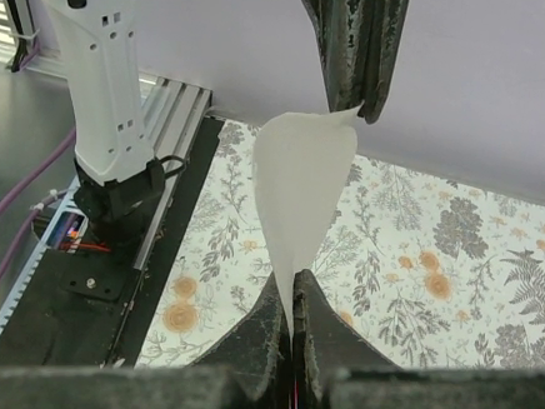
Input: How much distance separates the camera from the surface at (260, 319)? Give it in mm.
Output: 103mm
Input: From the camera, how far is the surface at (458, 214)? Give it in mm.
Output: 767mm
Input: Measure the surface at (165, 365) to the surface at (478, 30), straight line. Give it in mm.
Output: 603mm
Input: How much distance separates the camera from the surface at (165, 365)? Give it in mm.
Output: 546mm
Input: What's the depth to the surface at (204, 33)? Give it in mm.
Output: 763mm
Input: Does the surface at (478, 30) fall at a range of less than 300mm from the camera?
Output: no
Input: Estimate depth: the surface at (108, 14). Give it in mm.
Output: 381mm
